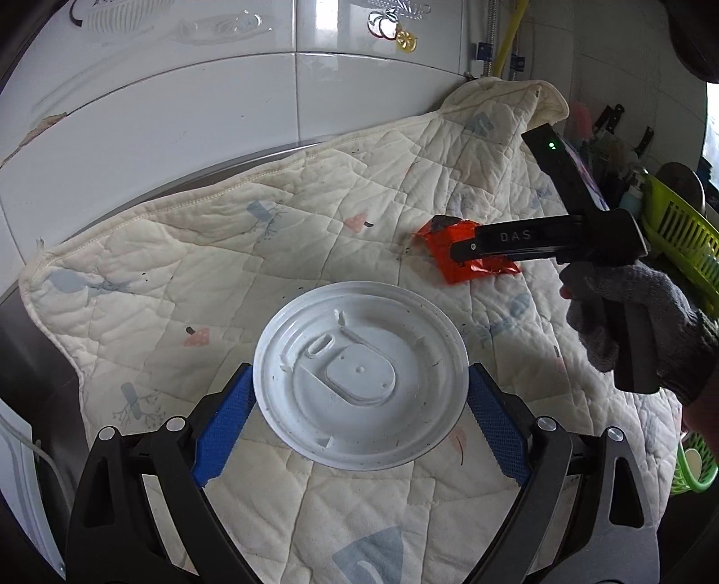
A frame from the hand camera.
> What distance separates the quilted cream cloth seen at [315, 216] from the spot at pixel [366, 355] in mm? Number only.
208
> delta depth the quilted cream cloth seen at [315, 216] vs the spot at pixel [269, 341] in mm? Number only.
175
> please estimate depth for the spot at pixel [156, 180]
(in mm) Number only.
184
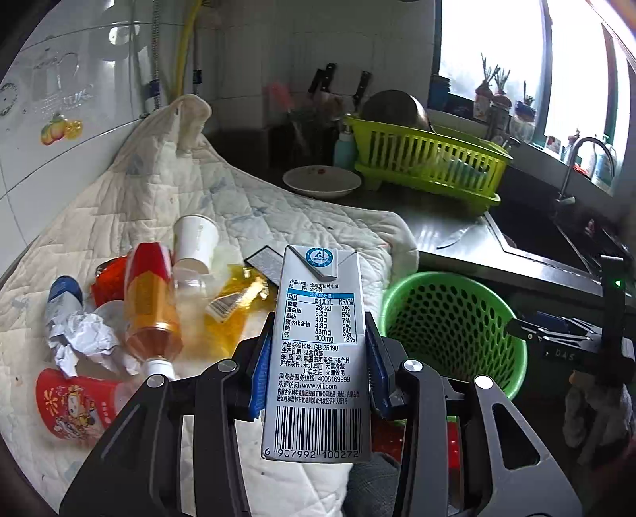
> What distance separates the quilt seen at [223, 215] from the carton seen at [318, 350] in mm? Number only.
410
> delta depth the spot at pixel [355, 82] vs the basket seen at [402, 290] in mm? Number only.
291
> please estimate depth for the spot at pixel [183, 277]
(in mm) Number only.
259
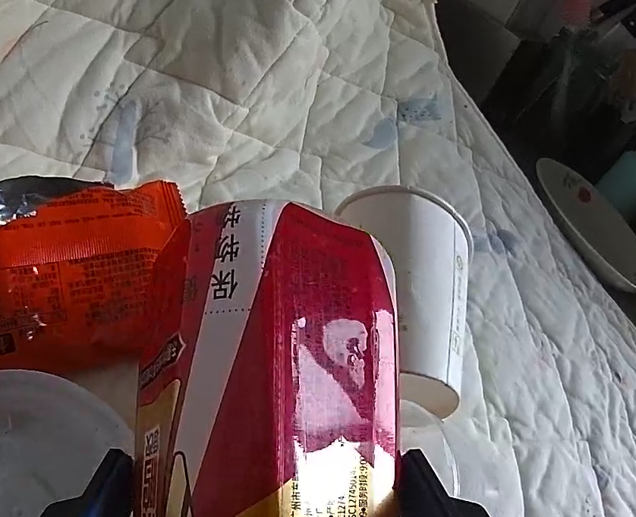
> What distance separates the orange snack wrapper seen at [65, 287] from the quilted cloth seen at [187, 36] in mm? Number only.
153
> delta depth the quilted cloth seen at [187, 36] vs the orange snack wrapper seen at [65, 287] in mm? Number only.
70
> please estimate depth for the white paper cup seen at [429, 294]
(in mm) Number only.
177
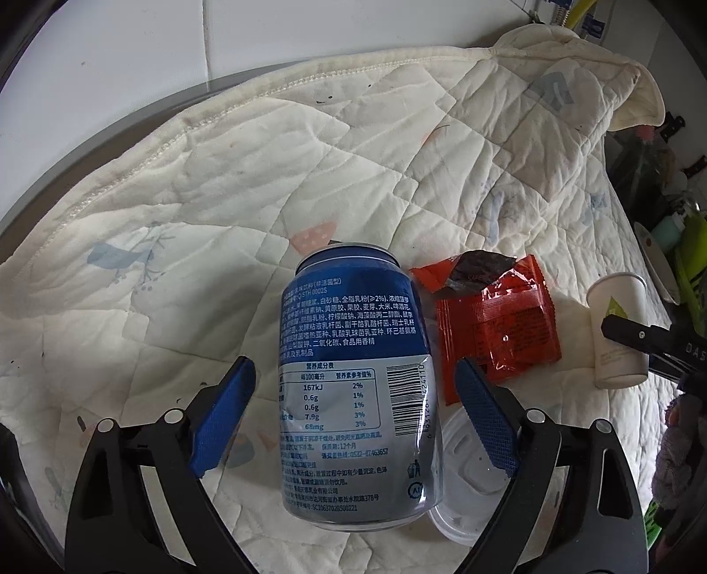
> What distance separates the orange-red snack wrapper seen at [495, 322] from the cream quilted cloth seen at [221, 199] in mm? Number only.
165
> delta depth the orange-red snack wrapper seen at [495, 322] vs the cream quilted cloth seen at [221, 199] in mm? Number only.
24
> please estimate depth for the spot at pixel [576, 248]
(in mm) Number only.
232
